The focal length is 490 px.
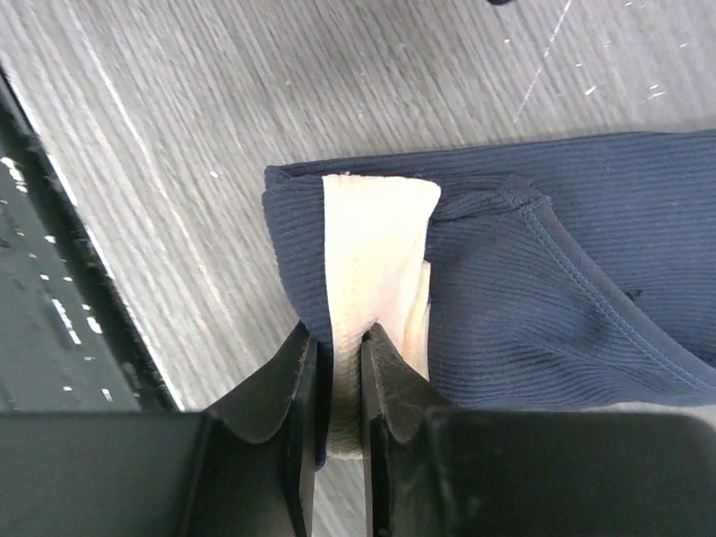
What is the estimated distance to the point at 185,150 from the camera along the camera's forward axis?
16.1cm

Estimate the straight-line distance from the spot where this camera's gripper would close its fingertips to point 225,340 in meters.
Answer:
0.042

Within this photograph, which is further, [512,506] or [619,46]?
[619,46]

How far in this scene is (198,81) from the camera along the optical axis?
16.0 cm

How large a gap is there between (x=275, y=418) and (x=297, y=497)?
1.4 centimetres

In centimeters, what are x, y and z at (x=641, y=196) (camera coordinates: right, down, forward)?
(9.4, -2.4, 16.2)

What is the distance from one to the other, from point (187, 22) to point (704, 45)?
175mm

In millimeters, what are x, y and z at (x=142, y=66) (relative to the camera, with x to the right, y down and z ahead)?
(-72, -67, 159)

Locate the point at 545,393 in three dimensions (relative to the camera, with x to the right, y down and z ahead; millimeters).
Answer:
(61, 41, 158)

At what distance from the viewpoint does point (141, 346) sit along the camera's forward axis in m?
0.164

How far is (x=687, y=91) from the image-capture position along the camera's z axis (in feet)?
0.549

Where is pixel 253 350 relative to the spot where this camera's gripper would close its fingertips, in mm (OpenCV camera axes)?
(-30, 8, 15)

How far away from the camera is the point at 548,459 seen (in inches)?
1.29

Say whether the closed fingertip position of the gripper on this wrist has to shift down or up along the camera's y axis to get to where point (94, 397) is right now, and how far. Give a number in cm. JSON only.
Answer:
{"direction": "down", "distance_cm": 2.4}

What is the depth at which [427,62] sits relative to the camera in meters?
0.163

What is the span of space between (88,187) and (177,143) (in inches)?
1.31

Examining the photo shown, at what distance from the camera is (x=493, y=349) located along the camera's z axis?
156 mm

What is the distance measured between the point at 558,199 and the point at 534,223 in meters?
0.016

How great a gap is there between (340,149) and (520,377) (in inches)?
3.77

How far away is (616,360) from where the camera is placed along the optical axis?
0.155 meters

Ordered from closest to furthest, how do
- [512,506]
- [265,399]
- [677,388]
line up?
[512,506] → [265,399] → [677,388]

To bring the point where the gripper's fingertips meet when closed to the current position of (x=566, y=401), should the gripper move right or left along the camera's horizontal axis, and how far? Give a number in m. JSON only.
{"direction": "right", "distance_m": 0.075}

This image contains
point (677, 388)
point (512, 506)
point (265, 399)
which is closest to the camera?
point (512, 506)

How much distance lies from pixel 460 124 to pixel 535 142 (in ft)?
0.084

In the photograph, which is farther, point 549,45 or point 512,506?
point 549,45

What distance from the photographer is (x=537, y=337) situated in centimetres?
15.7

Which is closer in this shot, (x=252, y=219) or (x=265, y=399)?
(x=265, y=399)
